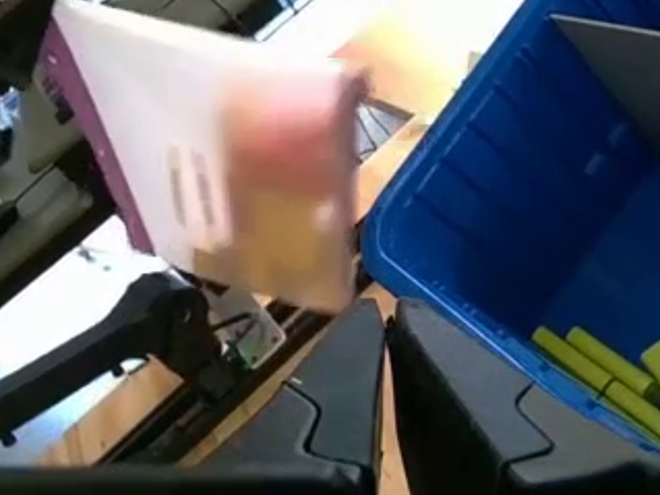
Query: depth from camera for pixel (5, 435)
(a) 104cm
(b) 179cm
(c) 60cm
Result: c
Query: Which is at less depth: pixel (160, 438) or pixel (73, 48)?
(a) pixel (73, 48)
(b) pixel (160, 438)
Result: a
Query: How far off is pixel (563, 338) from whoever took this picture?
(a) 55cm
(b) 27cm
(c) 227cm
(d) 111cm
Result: a
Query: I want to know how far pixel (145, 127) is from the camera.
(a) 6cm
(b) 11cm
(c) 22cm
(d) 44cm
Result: d
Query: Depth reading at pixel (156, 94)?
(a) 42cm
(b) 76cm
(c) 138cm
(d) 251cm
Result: a
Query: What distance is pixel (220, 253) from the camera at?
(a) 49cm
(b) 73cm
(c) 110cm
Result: a
